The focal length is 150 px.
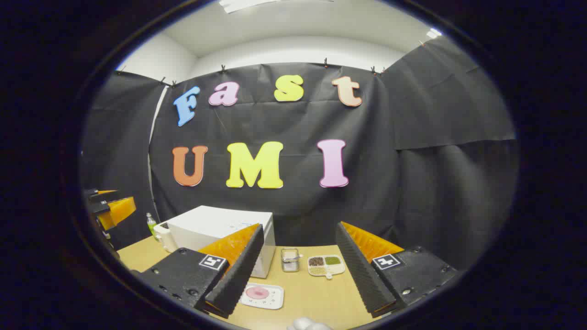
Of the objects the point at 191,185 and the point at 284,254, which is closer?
the point at 284,254

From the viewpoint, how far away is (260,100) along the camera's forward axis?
2.957 feet

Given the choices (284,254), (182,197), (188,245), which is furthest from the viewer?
(182,197)

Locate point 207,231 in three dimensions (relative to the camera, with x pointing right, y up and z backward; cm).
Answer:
(-32.4, -26.9, -43.3)

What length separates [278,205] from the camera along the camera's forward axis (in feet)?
2.804

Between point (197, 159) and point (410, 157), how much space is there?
131.8cm

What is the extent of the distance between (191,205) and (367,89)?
4.990ft

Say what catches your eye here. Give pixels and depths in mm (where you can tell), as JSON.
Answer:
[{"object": "small jar", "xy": [290, 259], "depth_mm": 564}, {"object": "microwave", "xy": [220, 229], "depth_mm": 465}, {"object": "white plate", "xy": [261, 295]}, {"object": "divided dish", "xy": [326, 265], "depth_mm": 519}]

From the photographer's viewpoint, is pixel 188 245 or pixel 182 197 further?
pixel 182 197

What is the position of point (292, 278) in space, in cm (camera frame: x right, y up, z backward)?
(-0.8, -51.5, -44.4)

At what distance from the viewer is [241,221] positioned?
0.569m

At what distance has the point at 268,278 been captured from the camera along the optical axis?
1.429 ft

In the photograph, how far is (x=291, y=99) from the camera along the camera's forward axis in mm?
898

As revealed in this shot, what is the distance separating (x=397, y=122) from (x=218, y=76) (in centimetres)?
136.2

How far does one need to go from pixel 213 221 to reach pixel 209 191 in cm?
36.5

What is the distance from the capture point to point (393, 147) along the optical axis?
79.9cm

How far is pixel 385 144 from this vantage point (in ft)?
2.644

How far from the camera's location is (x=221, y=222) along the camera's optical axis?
529 millimetres
